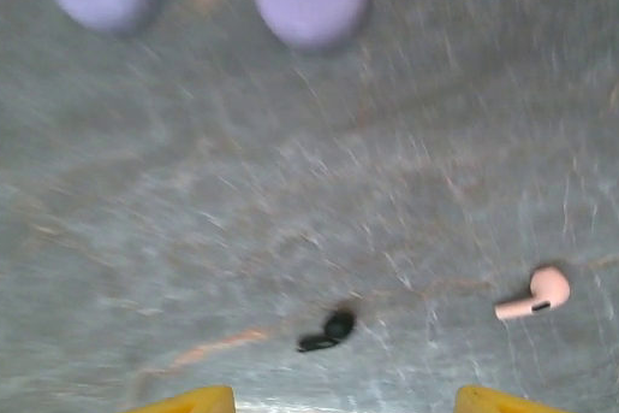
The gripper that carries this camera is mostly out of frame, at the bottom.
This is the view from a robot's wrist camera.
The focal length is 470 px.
1. What forward distance along the gripper's axis separates the fingertips from the tiny black stemmed earbud at (x=328, y=330)? Round it.
11 cm
